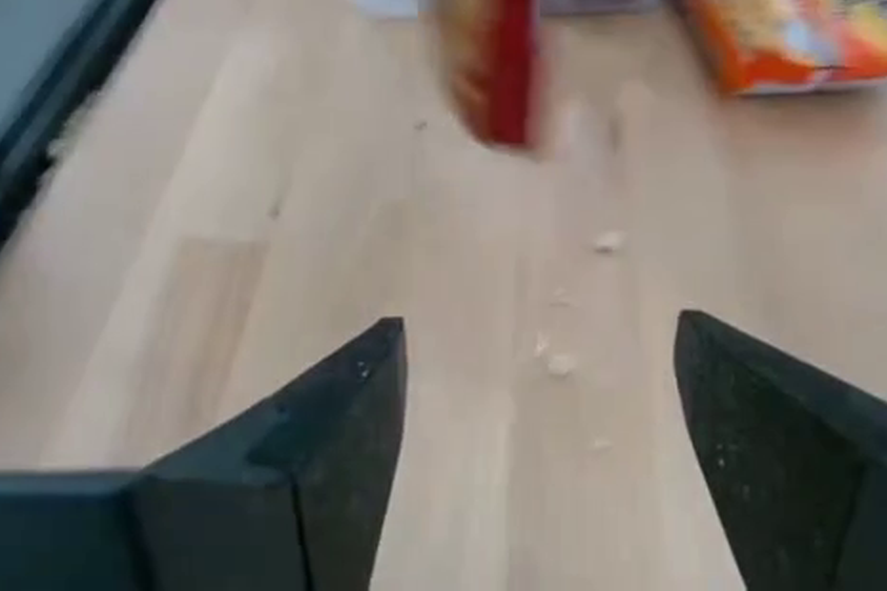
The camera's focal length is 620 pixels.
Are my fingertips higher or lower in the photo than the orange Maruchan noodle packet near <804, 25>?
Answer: Lower.
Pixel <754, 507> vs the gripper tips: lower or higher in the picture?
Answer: Lower.
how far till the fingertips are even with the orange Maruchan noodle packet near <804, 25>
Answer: 223mm.
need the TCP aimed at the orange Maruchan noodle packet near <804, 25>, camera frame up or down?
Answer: Up.
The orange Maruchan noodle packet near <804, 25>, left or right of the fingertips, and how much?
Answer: Right: 147mm.
